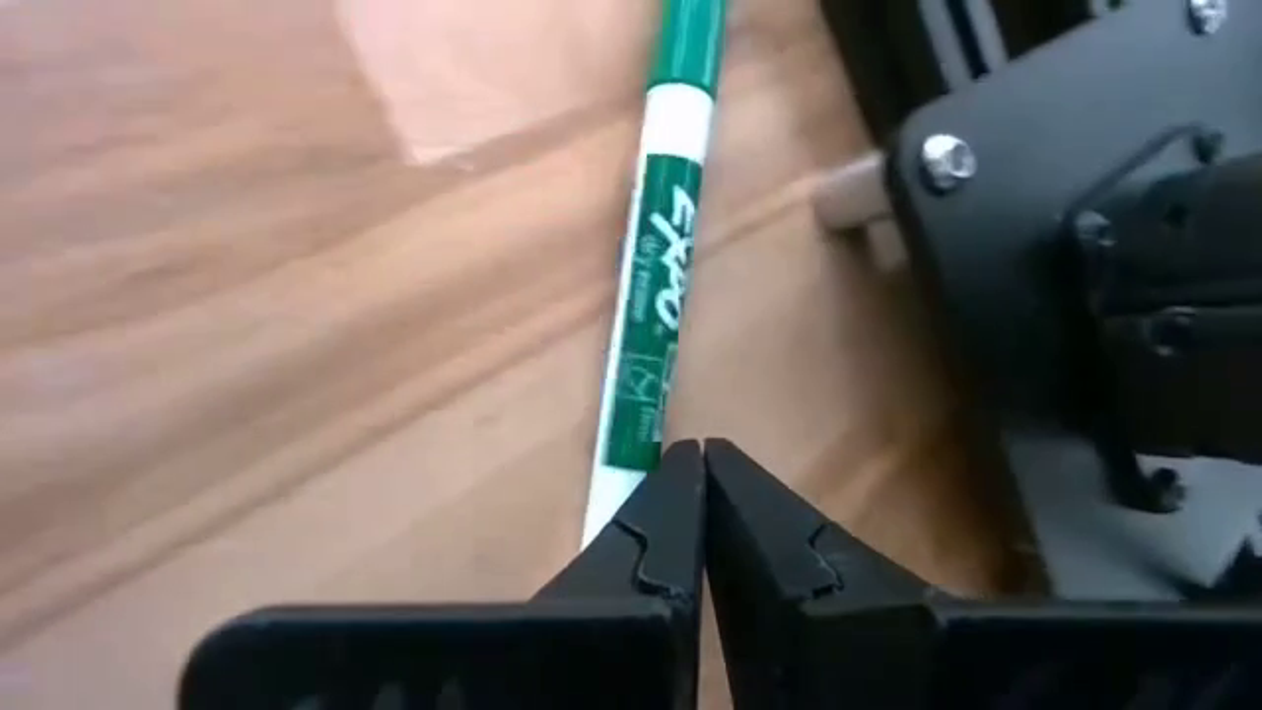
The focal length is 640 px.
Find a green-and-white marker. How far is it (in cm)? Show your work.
Position in the image: (673, 137)
Edge pixels: (621, 268), (687, 278)
Apparent span = sqrt((687 - 621)^2 + (278 - 268)^2) = 67 px
True span: about 1.2 cm
Depth = focal length * true span / apparent span = 640 * 1.2 / 67 = 11.5 cm
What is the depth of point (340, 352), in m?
0.097
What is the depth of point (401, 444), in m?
0.100
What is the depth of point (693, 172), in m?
0.114
